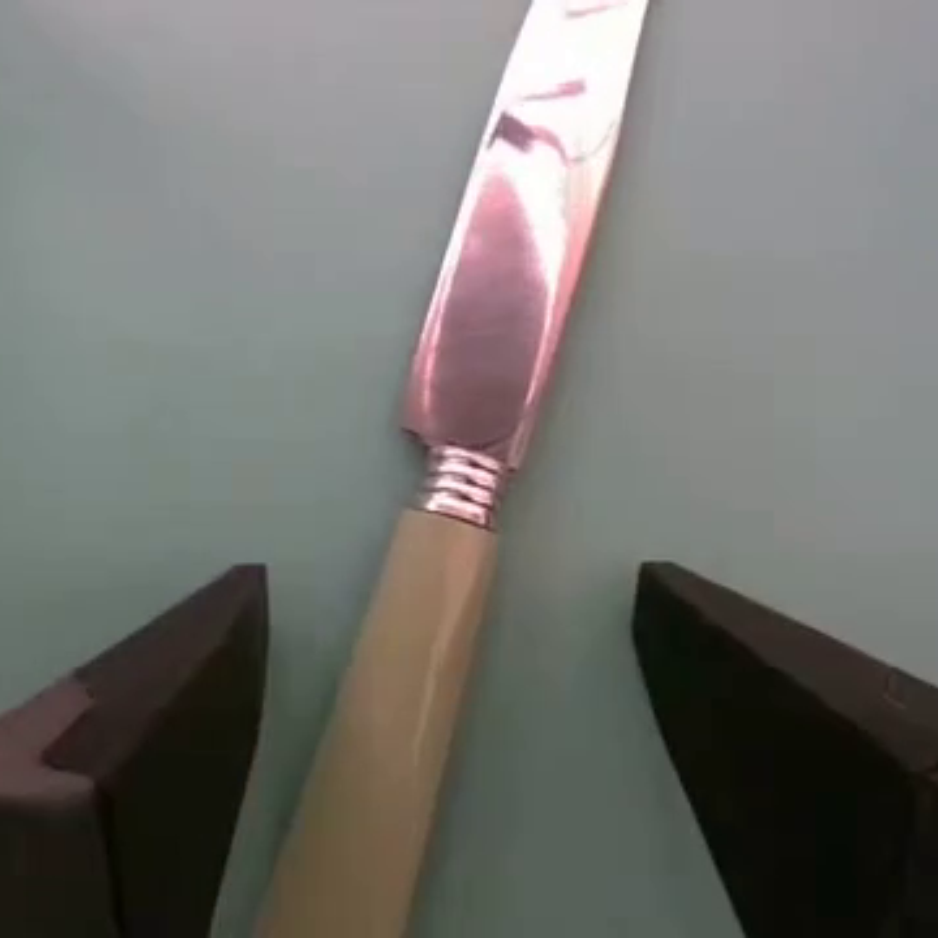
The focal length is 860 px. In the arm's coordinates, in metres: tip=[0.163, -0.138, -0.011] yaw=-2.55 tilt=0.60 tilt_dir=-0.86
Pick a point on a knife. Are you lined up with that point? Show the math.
Knife: at (350, 861)
Spot straight below the gripper: (472, 615)
Offset right in the image ~ -0.015 m
Offset up in the image ~ -0.029 m
Image right, in the arm's axes = (cos(yaw), sin(yaw)) = (cos(-2.55), sin(-2.55)) = (-0.830, -0.558)
Image up, in the arm's axes = (-sin(yaw), cos(yaw)) = (0.558, -0.830)
Move = offset right * image right + offset up * image up = -0.015 * (-0.830, -0.558) + (-0.029) * (0.558, -0.830) = (-0.004, 0.032) m
Goal = tip + move = (0.163, -0.138) + (-0.004, 0.032) = (0.159, -0.106) m
Length of the move = sqrt((-0.004)**2 + 0.032**2) = 0.032 m
Lined up (within 0.02 m)? 0.032 >= 0.02, so no
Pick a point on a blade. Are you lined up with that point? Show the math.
Blade: at (511, 269)
Spot straight below the gripper: (472, 615)
Offset right in the image ~ 0.007 m
Offset up in the image ~ 0.046 m
Image right, in the arm's axes = (cos(yaw), sin(yaw)) = (cos(-2.55), sin(-2.55)) = (-0.830, -0.558)
Image up, in the arm's axes = (-sin(yaw), cos(yaw)) = (0.558, -0.830)
Move = offset right * image right + offset up * image up = 0.007 * (-0.830, -0.558) + 0.046 * (0.558, -0.830) = (0.020, -0.042) m
Goal = tip + move = (0.163, -0.138) + (0.020, -0.042) = (0.183, -0.180) m
Length of the move = sqrt(0.020**2 + (-0.042)**2) = 0.047 m
Lined up (within 0.02 m)? 0.047 >= 0.02, so no
